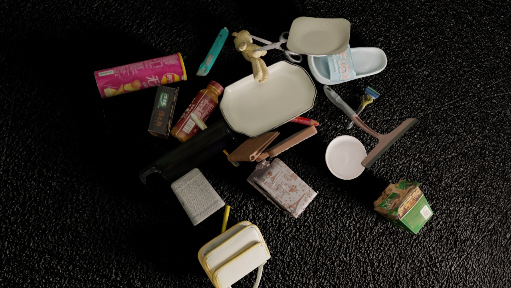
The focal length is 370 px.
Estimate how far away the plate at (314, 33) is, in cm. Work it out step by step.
Edges: (288, 35), (349, 38)
True size across the view ≈ 16.7 cm
Apparent size = sqrt((349 - 288)^2 + (38 - 35)^2) = 61 px
Distance = focal length * true size / apparent size = 370 * 16.7 / 61 = 101.3 cm
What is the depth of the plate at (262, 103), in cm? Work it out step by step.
Edges: (225, 120), (310, 77)
True size across the view ≈ 25.5 cm
Apparent size = sqrt((310 - 225)^2 + (120 - 77)^2) = 95 px
Distance = focal length * true size / apparent size = 370 * 25.5 / 95 = 99.3 cm
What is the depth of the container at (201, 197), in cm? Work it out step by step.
Edges: (183, 175), (210, 215)
True size across the view ≈ 11.9 cm
Apparent size = sqrt((210 - 183)^2 + (215 - 175)^2) = 48 px
Distance = focal length * true size / apparent size = 370 * 11.9 / 48 = 91.7 cm
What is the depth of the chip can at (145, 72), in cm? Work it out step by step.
Edges: (97, 85), (184, 65)
True size across the view ≈ 22.3 cm
Apparent size = sqrt((184 - 97)^2 + (85 - 65)^2) = 89 px
Distance = focal length * true size / apparent size = 370 * 22.3 / 89 = 92.7 cm
